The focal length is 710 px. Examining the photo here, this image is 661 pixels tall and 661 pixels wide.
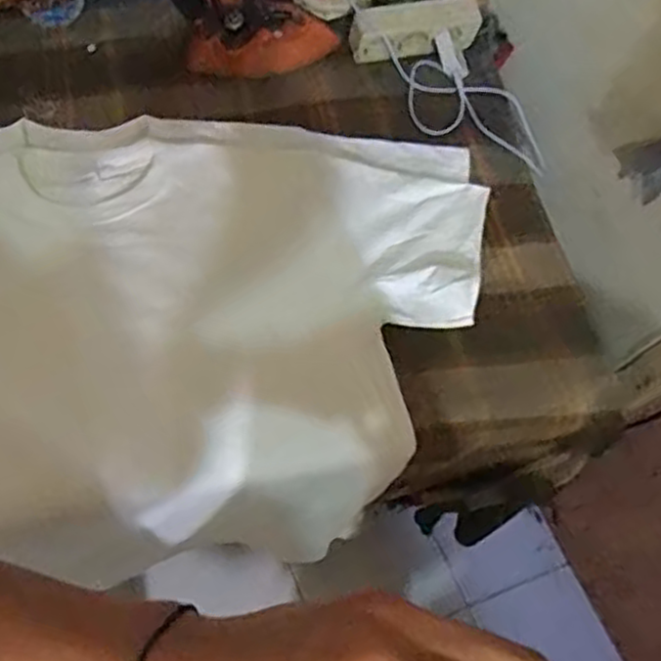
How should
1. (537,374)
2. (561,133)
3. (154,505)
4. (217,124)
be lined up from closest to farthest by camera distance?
(154,505) < (537,374) < (217,124) < (561,133)

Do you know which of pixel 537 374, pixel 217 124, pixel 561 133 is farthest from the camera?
pixel 561 133

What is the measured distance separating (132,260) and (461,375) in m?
0.375

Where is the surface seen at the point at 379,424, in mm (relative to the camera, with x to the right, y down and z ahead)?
(45, 94, 722)

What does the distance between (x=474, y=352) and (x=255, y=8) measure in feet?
1.630

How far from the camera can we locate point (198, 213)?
0.800 m

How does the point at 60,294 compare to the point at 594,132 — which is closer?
the point at 60,294

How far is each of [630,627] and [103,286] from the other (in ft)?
4.649

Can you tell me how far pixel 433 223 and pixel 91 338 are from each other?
0.410 meters

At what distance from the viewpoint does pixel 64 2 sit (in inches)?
33.24

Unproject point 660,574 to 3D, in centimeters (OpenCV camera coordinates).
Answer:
(70.3, 53.3, 167.3)

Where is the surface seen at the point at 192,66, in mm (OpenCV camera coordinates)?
(-179, -334, 886)

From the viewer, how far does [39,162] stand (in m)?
0.784

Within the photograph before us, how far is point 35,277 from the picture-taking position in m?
0.735

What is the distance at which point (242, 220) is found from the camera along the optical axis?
31.51 inches

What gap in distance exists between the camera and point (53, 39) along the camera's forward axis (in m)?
0.868

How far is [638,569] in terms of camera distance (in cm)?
169.0

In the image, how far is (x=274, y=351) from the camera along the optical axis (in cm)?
74.0

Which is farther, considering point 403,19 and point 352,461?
point 403,19

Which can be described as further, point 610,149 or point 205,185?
point 610,149

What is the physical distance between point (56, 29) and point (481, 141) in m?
0.557

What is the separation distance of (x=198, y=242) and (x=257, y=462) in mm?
257

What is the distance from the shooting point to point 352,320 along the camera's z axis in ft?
2.505
